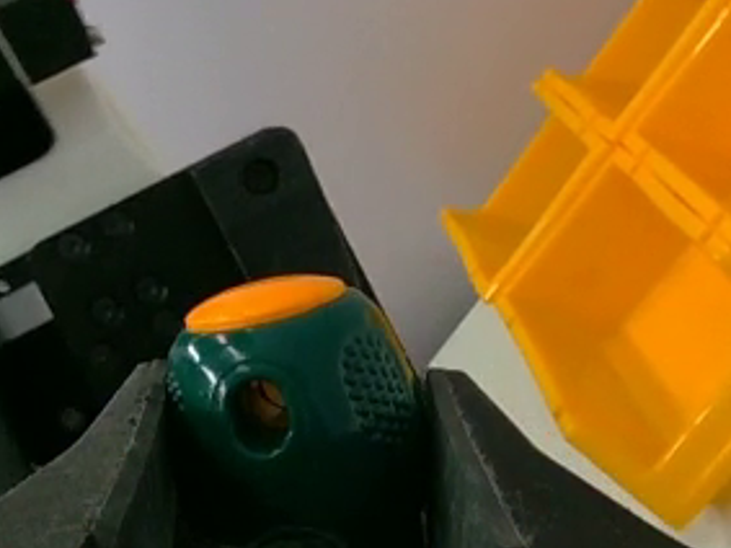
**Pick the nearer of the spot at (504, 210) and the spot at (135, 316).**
The spot at (135, 316).

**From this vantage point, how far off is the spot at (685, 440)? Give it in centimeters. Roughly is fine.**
Roughly 48 cm.

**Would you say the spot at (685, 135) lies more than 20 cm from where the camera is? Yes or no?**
Yes.

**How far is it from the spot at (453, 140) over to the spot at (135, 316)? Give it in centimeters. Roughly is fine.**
Roughly 60 cm.

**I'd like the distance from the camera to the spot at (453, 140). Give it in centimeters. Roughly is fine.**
Roughly 79 cm.

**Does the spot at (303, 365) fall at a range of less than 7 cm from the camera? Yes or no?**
No.

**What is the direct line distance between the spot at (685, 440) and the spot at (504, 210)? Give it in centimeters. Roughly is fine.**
Roughly 31 cm.

